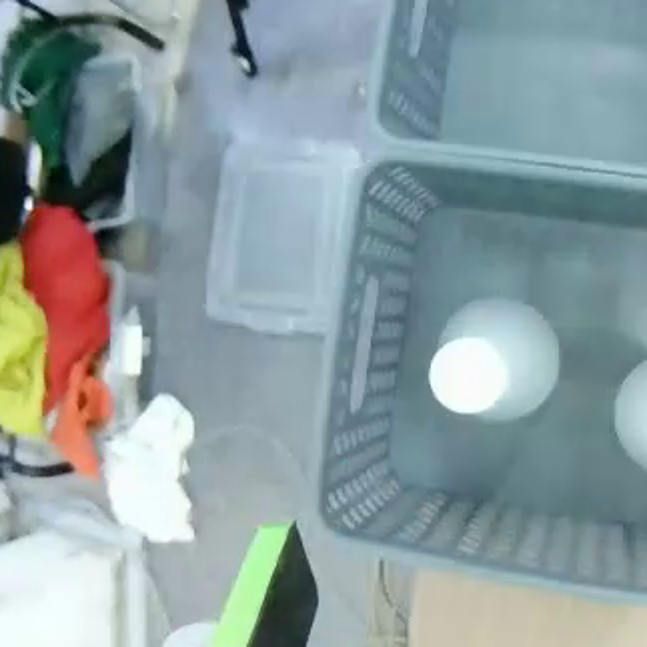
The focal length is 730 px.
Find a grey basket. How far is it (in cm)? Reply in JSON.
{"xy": [637, 265], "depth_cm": 48.4}
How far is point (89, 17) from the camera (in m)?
1.447
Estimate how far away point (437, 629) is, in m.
0.521
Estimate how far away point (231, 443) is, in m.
1.500
